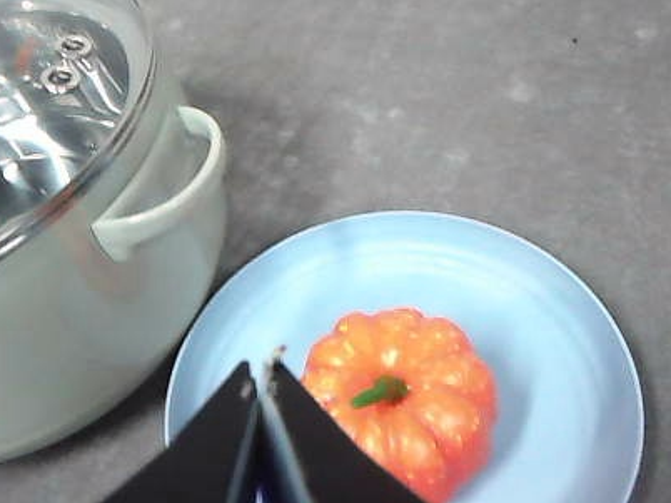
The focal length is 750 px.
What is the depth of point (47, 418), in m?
0.330
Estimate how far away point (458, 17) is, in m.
0.514
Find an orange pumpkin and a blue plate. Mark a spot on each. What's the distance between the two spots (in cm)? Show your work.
Orange pumpkin: at (401, 378), depth ≈ 29.2 cm
Blue plate: at (568, 438), depth ≈ 31.5 cm
Difference in the image plane ≈ 7.9 cm
Depth difference = 31.5 - 29.2 = 2.3 cm
Distance = √(difference in the image plane² + depth difference²) = √(7.9² + 2.3²) = 8.2 cm
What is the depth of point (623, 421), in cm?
29.9
